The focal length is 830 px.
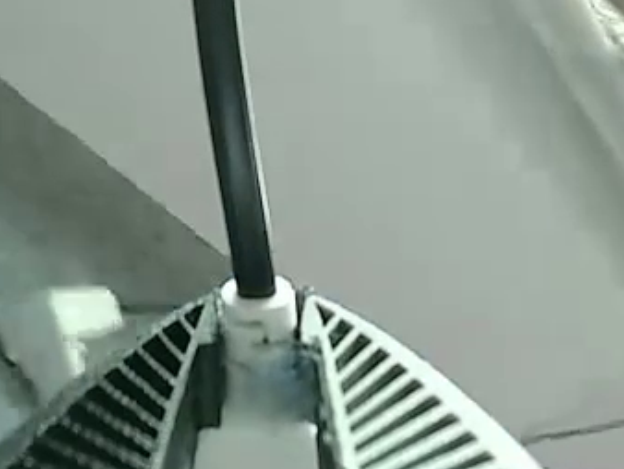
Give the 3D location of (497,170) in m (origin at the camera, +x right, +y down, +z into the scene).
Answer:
(0.116, -0.040, 0.524)

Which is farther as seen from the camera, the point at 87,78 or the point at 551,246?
the point at 551,246

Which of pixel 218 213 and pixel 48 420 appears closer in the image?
pixel 48 420

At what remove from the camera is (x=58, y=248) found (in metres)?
0.398

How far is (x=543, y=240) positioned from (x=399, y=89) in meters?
0.171

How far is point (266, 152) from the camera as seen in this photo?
0.494 m

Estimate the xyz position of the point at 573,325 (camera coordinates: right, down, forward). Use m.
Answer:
(0.198, 0.069, 0.644)

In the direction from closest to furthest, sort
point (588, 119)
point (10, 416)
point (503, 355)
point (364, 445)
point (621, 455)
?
point (364, 445) → point (10, 416) → point (588, 119) → point (503, 355) → point (621, 455)

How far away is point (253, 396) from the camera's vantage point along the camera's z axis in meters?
0.130

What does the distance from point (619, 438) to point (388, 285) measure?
32.0 centimetres

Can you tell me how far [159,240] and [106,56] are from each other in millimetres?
111

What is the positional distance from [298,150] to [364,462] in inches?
16.08

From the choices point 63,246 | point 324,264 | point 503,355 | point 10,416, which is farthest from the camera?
point 503,355

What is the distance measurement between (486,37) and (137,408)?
387 millimetres

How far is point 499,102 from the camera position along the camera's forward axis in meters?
0.485

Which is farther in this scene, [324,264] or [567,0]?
[324,264]

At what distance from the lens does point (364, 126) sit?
1.608 ft

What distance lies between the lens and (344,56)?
1.494 feet

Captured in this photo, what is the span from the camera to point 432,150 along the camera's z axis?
0.508 metres

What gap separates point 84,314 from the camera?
33.5 centimetres

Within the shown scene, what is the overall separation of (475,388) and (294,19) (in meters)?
0.376

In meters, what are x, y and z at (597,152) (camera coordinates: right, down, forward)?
(0.176, -0.051, 0.522)

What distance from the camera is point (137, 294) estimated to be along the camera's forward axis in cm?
43.6
